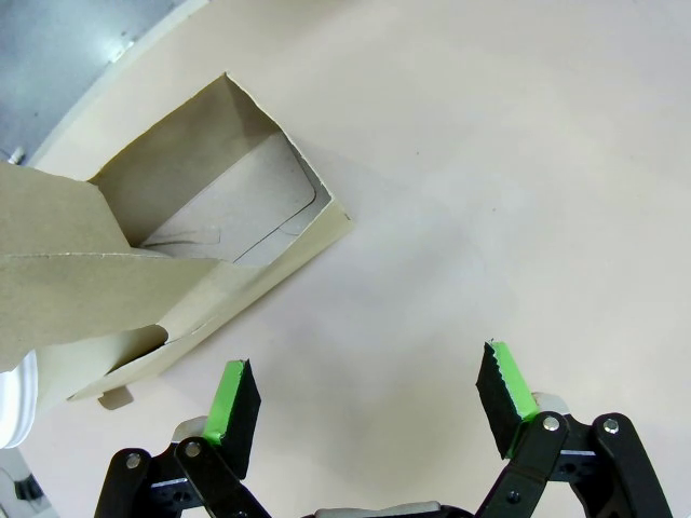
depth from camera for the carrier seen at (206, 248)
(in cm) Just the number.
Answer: 25.7
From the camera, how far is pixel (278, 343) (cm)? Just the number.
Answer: 24.6
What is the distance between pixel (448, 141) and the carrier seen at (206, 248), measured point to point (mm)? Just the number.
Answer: 176
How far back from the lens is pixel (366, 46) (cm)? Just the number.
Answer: 24.9
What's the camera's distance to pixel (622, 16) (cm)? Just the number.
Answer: 22.0
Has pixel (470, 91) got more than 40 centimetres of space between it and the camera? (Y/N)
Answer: N.
